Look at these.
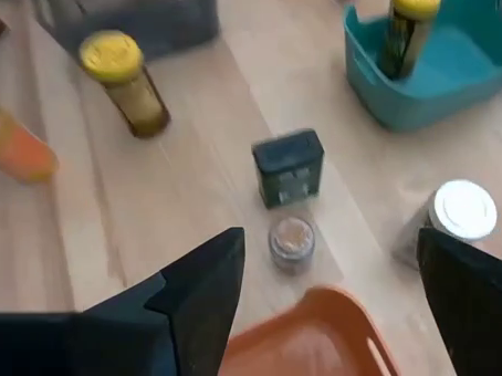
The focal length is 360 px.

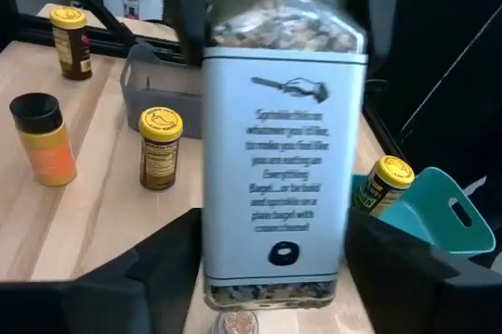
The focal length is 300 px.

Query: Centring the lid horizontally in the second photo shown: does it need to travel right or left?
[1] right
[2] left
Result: 1
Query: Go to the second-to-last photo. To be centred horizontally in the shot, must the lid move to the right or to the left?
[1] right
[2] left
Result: 1
